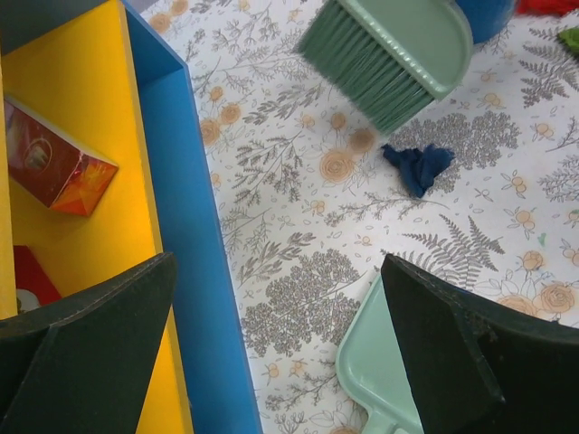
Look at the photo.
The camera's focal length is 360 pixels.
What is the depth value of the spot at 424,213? 38.0 cm
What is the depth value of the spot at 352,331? 38.0 cm
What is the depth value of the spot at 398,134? 40.1 cm
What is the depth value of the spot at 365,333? 37.8 cm
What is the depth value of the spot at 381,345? 37.1 cm
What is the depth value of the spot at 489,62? 38.4 cm
